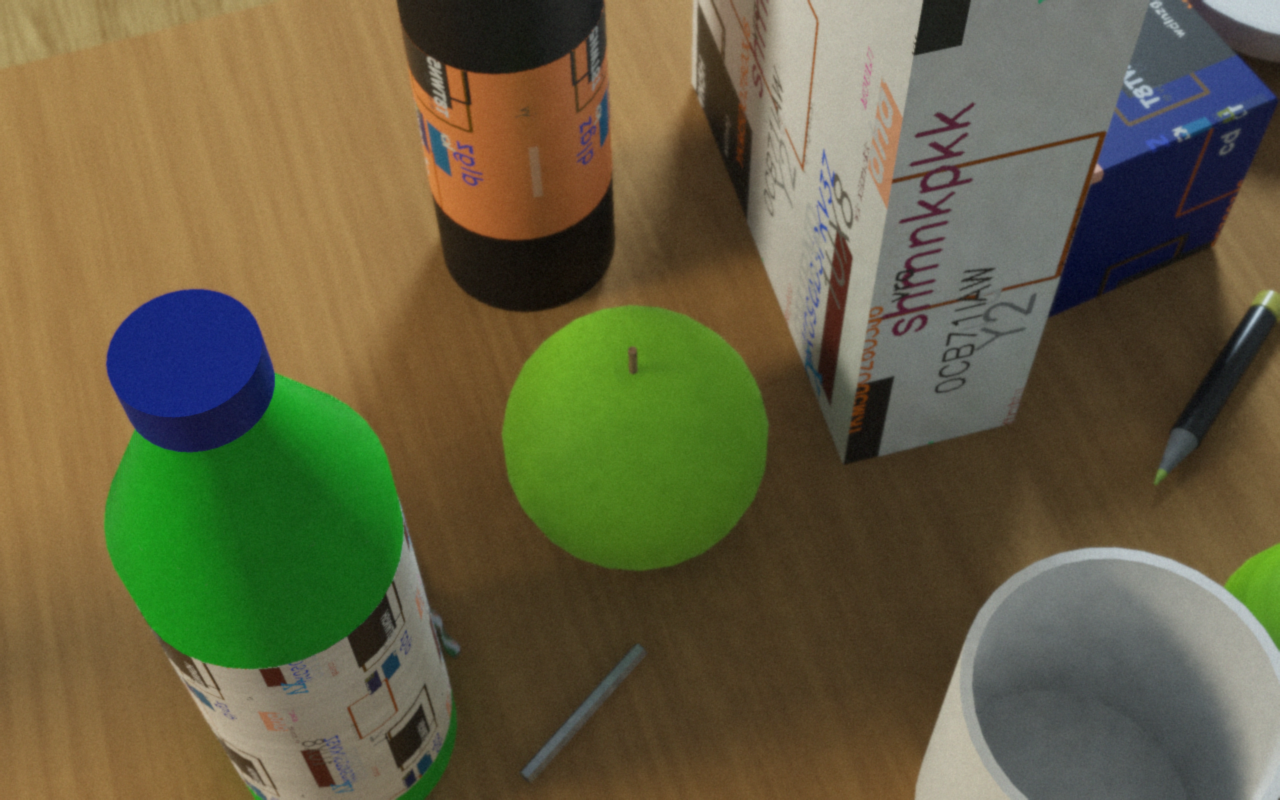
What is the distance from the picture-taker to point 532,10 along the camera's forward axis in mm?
458

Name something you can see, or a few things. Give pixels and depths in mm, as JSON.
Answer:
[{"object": "bottle", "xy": [273, 561], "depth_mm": 355}]

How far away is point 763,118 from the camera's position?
533 mm

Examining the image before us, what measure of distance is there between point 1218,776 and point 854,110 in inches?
7.87

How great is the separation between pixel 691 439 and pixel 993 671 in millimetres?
105

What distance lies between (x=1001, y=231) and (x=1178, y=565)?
0.324 ft

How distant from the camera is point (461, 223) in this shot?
0.54 m

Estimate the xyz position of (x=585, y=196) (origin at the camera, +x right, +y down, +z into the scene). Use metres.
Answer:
(-0.017, -0.064, 0.536)

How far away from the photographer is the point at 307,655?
37.9cm

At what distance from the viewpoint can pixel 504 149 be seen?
503 millimetres

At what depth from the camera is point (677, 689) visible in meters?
0.50

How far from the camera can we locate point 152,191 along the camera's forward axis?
1.980 feet

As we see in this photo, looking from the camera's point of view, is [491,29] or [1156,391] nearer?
[491,29]

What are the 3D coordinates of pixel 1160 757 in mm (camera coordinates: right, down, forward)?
(148, 101, 482)

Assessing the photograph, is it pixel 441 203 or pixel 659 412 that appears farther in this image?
pixel 441 203

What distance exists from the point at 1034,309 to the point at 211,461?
253mm

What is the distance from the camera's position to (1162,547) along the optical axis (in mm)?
522

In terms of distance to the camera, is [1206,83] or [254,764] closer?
[254,764]
